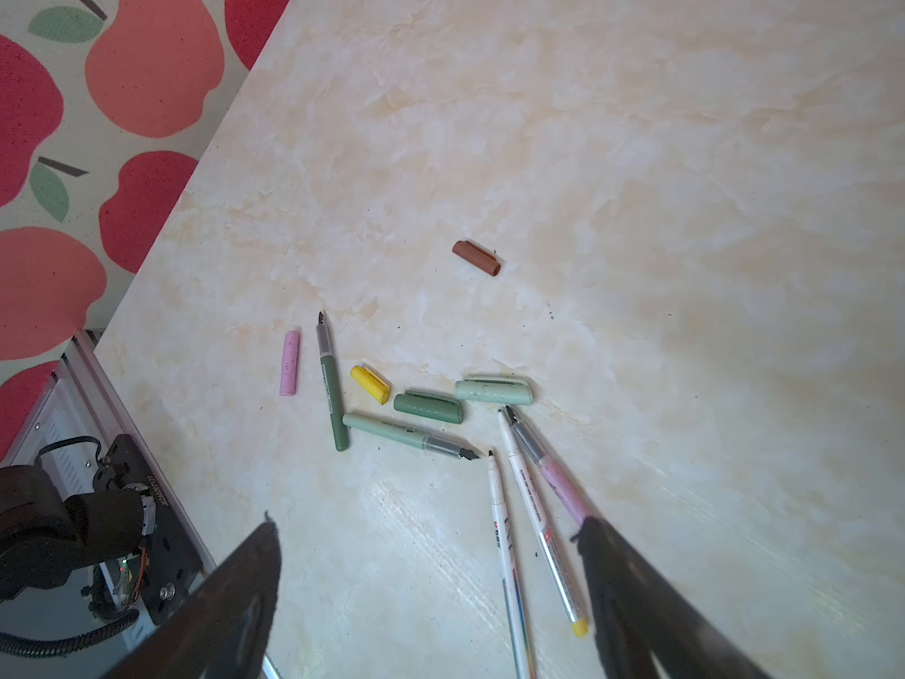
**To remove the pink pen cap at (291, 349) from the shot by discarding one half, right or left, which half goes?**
left

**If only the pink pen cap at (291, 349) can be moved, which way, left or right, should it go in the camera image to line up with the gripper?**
right

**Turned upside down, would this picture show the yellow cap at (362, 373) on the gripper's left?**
no

